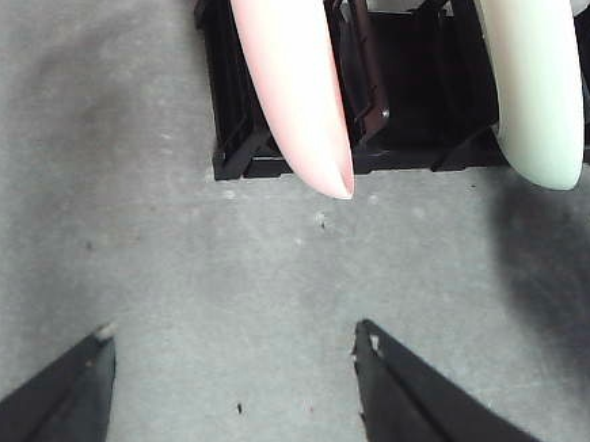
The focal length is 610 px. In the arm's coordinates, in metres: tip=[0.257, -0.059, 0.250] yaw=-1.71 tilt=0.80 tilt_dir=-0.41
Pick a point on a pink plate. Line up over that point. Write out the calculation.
Pink plate: at (281, 18)
Going straight down, the gripper lands at: (128, 415)
Error right in the image ≈ 0.035 m
Error up in the image ≈ 0.139 m
Image right, in the arm's axes = (cos(yaw), sin(yaw)) = (cos(-1.71), sin(-1.71)) = (-0.139, -0.990)
Image up, in the arm's axes = (-sin(yaw), cos(yaw)) = (0.990, -0.139)
Move = error right * image right + error up * image up = 0.035 * (-0.139, -0.990) + 0.139 * (0.990, -0.139) = (0.133, -0.054) m
Target = tip + move = (0.257, -0.059) + (0.133, -0.054) = (0.390, -0.113) m
Distance to move = sqrt(0.133^2 + (-0.054)^2) = 0.144 m
Lined up before moving (within 0.02 m)? 0.144 >= 0.02, so no
